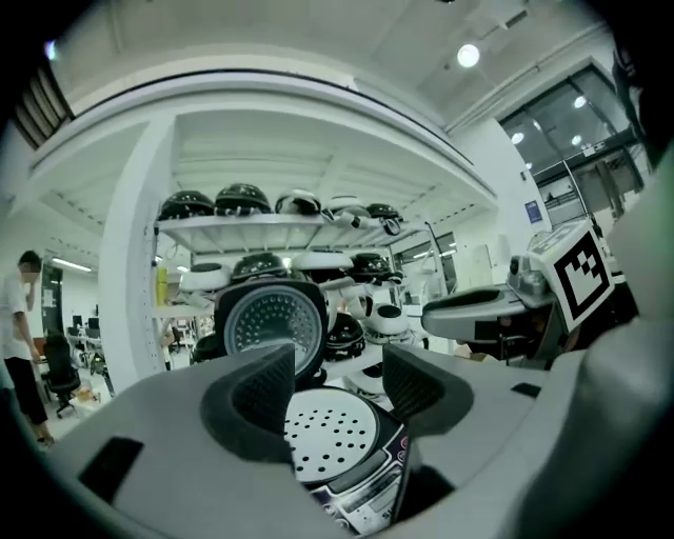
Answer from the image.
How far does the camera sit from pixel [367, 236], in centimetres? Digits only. 134.4
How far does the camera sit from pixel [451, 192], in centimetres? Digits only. 219.1
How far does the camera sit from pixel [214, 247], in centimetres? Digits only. 97.8
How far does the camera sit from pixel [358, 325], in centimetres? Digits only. 96.9
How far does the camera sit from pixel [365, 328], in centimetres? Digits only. 112.4
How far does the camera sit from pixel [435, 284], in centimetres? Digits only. 443.6
